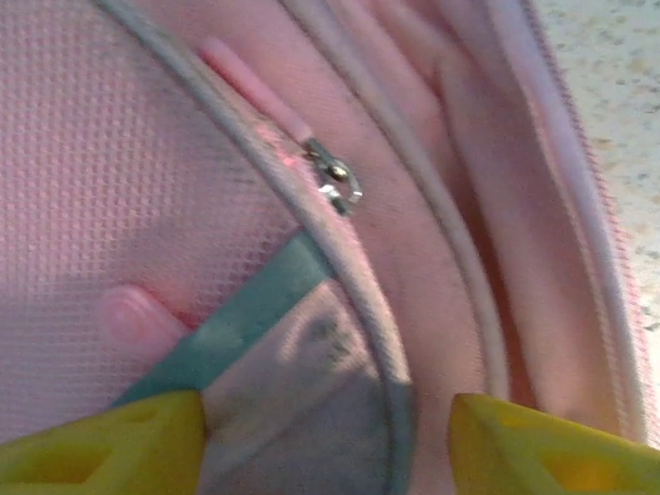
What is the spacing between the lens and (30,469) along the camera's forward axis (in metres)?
0.065

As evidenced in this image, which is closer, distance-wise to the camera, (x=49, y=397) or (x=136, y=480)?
(x=136, y=480)

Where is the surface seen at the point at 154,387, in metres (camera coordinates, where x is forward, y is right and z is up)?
(0.090, -0.033, -0.026)

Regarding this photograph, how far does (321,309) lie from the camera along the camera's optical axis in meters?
0.084

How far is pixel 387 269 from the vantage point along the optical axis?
0.332ft

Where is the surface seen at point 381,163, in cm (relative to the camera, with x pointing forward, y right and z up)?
(10.1, 1.1, 1.7)

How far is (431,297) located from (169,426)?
0.057m

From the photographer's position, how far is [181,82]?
8.9 cm

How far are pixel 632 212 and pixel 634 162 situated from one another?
0.049 ft

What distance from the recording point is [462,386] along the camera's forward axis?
0.340ft

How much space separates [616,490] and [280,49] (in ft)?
0.309

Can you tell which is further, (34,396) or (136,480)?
(34,396)

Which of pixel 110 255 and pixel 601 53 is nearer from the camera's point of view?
pixel 110 255

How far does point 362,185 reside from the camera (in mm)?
100

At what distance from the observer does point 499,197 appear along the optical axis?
0.110 meters

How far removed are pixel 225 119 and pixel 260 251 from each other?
26 millimetres

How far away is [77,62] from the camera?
8.8 cm
